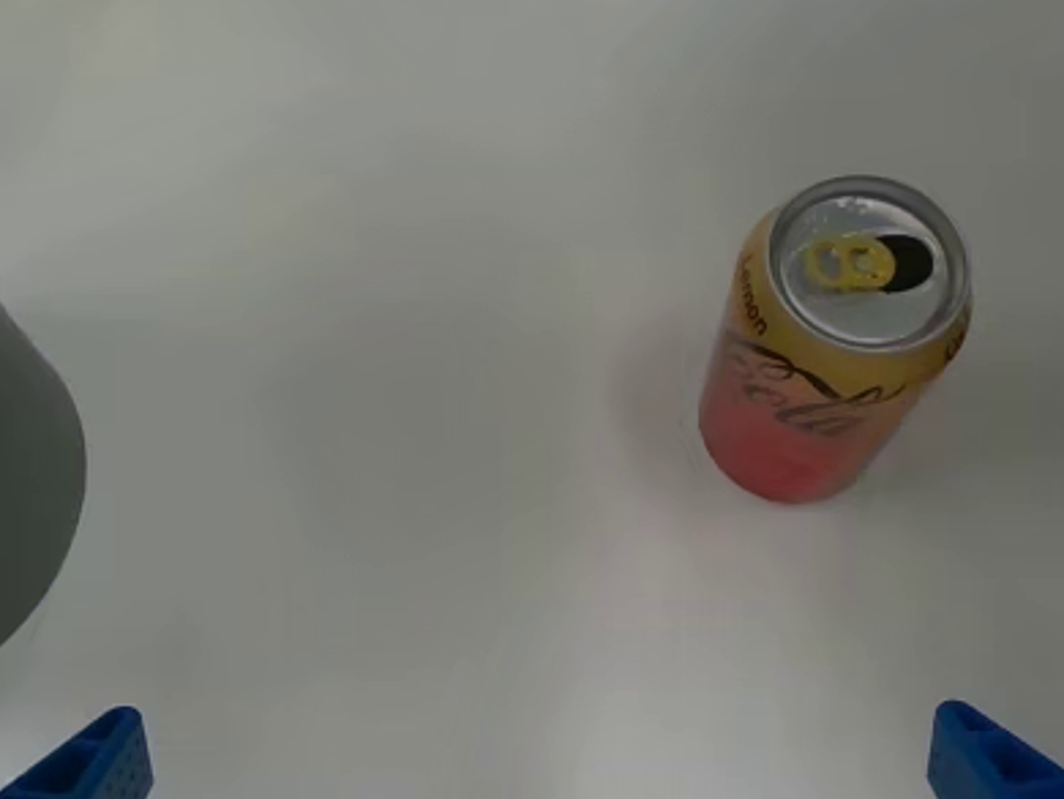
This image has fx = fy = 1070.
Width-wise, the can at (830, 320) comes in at six centimetres.
